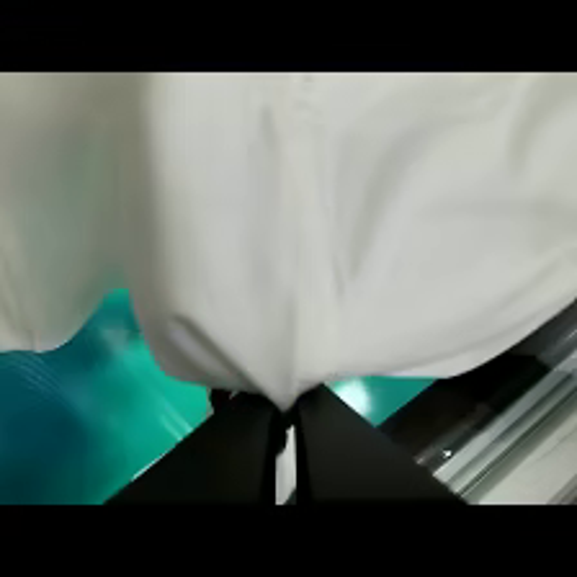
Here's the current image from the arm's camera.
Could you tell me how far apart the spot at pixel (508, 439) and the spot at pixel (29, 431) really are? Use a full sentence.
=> Measured in 3D, the distance from the spot at pixel (508, 439) to the spot at pixel (29, 431) is 349 mm.
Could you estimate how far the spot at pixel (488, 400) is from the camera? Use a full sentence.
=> The estimated depth of the spot at pixel (488, 400) from the camera is 458 mm.
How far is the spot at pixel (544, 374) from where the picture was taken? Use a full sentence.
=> The distance between the lens and the spot at pixel (544, 374) is 479 mm.
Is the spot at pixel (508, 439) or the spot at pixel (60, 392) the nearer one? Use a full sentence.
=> Between the spot at pixel (508, 439) and the spot at pixel (60, 392), the one more in the foreground is the spot at pixel (60, 392).
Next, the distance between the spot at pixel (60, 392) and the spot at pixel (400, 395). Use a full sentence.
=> The 3D distance between the spot at pixel (60, 392) and the spot at pixel (400, 395) comes to 215 mm.
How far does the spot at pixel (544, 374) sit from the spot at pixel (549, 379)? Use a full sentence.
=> The Euclidean distance from the spot at pixel (549, 379) to the spot at pixel (544, 374) measures 8 mm.
